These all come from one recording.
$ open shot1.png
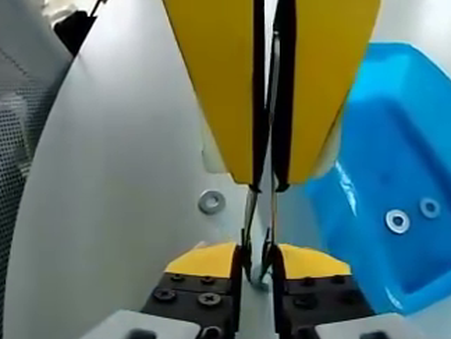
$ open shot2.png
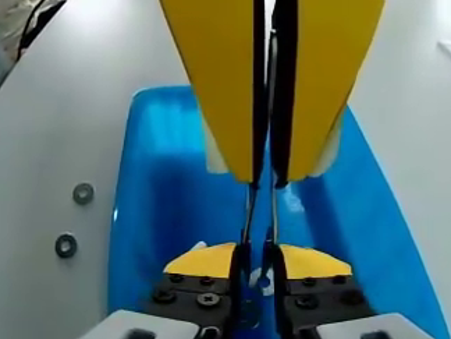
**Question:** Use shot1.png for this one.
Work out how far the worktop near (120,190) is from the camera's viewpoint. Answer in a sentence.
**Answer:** The camera sees the worktop near (120,190) at a depth of 178 millimetres.

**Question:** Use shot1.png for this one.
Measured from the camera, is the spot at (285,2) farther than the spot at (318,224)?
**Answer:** Nope

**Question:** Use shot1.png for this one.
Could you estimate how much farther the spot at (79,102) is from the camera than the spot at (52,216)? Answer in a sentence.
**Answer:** From the viewpoint, the spot at (79,102) is farther than the spot at (52,216) by approximately 71 millimetres.

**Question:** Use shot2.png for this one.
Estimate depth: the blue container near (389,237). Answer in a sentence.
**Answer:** Measured from the camera, the blue container near (389,237) is 115 millimetres away.

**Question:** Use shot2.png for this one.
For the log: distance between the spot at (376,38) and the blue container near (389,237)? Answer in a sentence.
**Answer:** The real-world distance between the spot at (376,38) and the blue container near (389,237) is approximately 306 millimetres.

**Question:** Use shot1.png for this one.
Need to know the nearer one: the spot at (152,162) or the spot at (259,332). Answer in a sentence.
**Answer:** Of the spot at (152,162) and the spot at (259,332), the one in front from the camera's view is the spot at (259,332).

